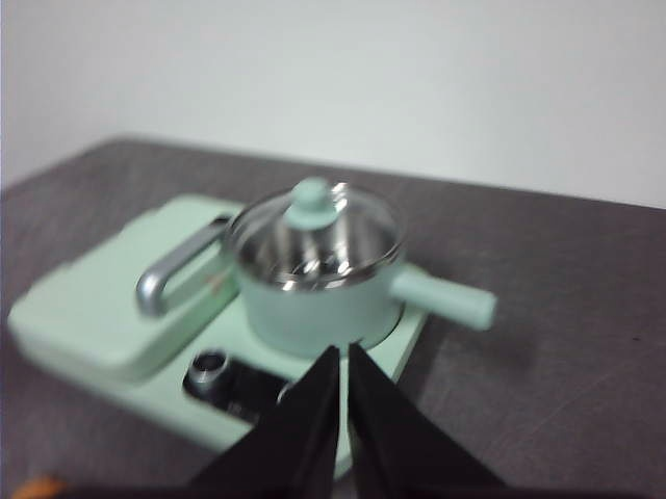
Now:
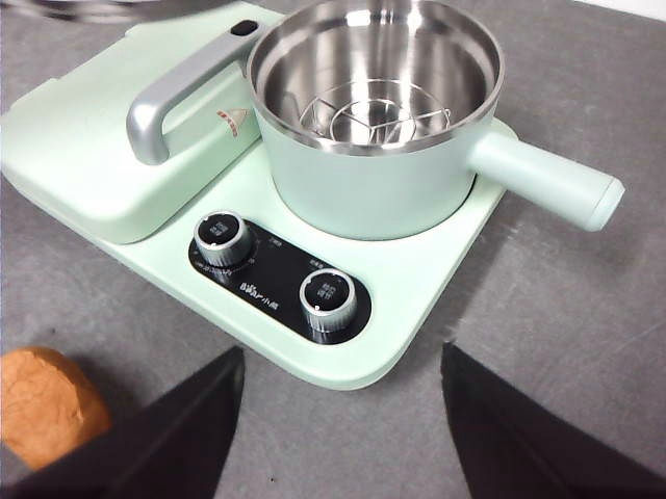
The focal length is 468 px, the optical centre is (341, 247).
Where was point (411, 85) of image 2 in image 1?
[346, 247]
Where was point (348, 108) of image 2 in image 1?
[301, 267]
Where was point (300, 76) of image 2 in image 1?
[266, 247]
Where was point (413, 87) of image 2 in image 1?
[348, 249]
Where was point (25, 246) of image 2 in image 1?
[27, 407]
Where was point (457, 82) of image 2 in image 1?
[377, 241]
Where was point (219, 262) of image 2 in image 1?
[207, 392]
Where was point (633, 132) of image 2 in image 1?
[518, 268]
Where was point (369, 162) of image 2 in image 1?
[321, 296]
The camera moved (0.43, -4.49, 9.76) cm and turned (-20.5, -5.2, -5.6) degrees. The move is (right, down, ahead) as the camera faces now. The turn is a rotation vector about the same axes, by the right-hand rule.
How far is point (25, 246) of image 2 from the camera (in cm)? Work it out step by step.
Match in image 1: (27, 407)
Lens distortion: small
With the camera's turn undone = (27, 407) rotated by (20.5, 5.2, 5.6) degrees = (92, 204)
Parallax in x = 92 - 25 = 67 px
Pixels from centre = 92 - 341 = -249 px
Depth = (focal length * move right - pixels from centre * move ahead) / parallax = (468 * 0.43 - (-249) * 9.76) / 67 = (201.24 - (-2430.24)) / 67 = 2631.48 / 67 = 39.3 cm
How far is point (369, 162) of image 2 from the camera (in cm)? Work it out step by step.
Match in image 1: (321, 296)
Lens distortion: small
With the camera's turn undone = (321, 296) rotated by (20.5, 5.2, 5.6) degrees = (368, 126)
Parallax in y = 126 - 162 = -36 px
Pixels from centre = 126 - 247 = -121 px
Depth = (focal length * move down - pixels from centre * move ahead) / parallax = (468 * (-4.49) - (-121) * 9.76) / (-36) = (-2101.32 - (-1180.96)) / (-36) = -920.36 / (-36) = 25.6 cm
